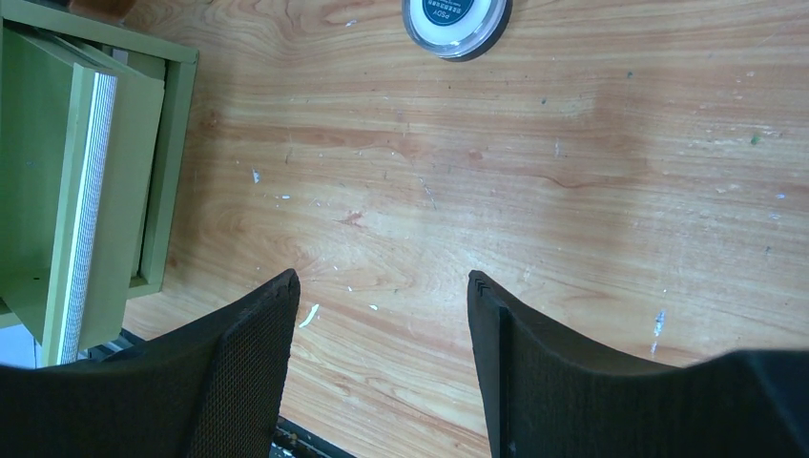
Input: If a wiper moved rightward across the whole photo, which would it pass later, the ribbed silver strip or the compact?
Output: the compact
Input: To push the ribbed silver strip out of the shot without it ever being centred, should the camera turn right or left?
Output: right
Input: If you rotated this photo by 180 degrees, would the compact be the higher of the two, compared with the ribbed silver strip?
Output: no
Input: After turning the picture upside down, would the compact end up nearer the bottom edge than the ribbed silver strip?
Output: yes
